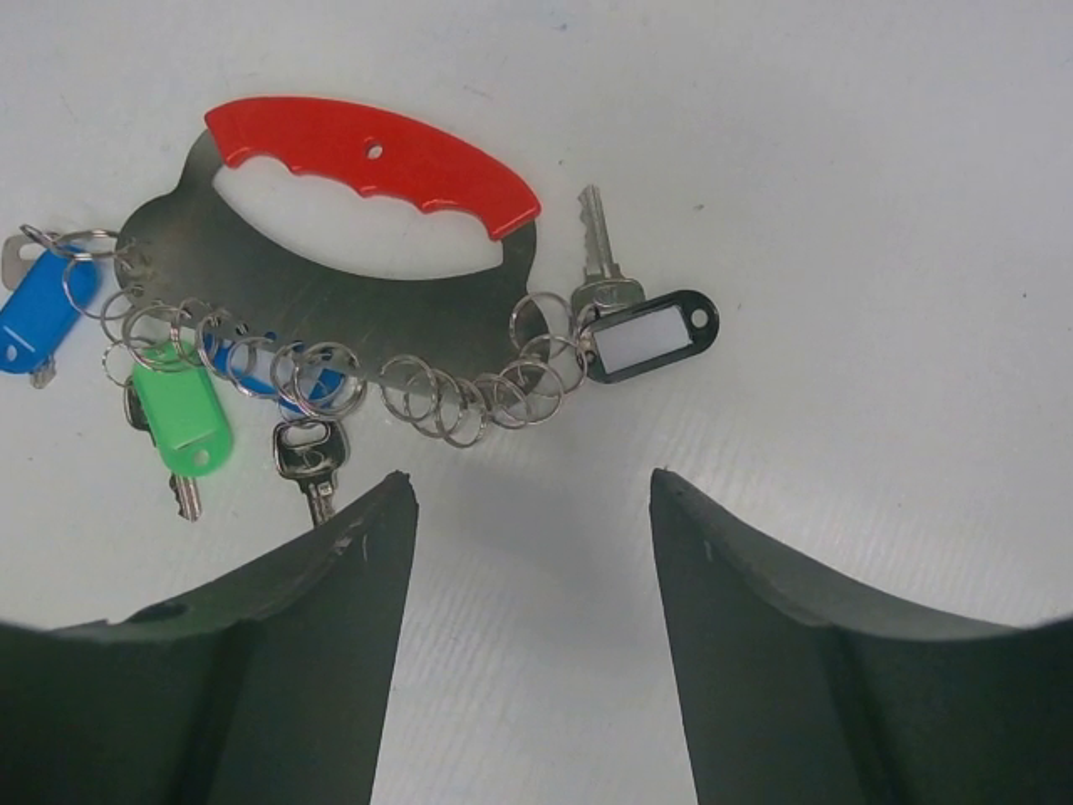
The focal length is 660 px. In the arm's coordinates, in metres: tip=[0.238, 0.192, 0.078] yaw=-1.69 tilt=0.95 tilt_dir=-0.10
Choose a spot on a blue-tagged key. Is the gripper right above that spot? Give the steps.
Blue-tagged key: pixel (36, 321)
Going straight down, the gripper lands at: (541, 478)
Offset right in the image: about -0.168 m
Offset up in the image: about 0.052 m
Image right, in the arm's axes = (cos(yaw), sin(yaw)) = (cos(-1.69), sin(-1.69)) = (-0.119, -0.993)
Image up, in the arm's axes = (-sin(yaw), cos(yaw)) = (0.993, -0.119)
Move = offset right * image right + offset up * image up = -0.168 * (-0.119, -0.993) + 0.052 * (0.993, -0.119) = (0.072, 0.161) m
New position = tip + move = (0.238, 0.192) + (0.072, 0.161) = (0.310, 0.353) m
Distance to move = sqrt(0.072^2 + 0.161^2) = 0.176 m
Lined up (within 0.02 m)? 0.176 >= 0.02, so no
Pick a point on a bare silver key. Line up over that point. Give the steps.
Bare silver key: pixel (307, 463)
Going straight down, the gripper lands at: (541, 478)
Offset right in the image: about -0.077 m
Offset up in the image: about 0.005 m
Image right, in the arm's axes = (cos(yaw), sin(yaw)) = (cos(-1.69), sin(-1.69)) = (-0.119, -0.993)
Image up, in the arm's axes = (-sin(yaw), cos(yaw)) = (0.993, -0.119)
Move = offset right * image right + offset up * image up = -0.077 * (-0.119, -0.993) + 0.005 * (0.993, -0.119) = (0.014, 0.076) m
New position = tip + move = (0.238, 0.192) + (0.014, 0.076) = (0.252, 0.268) m
Distance to move = sqrt(0.014^2 + 0.076^2) = 0.077 m
Lined up already (within 0.02 m)? 0.077 >= 0.02, so no
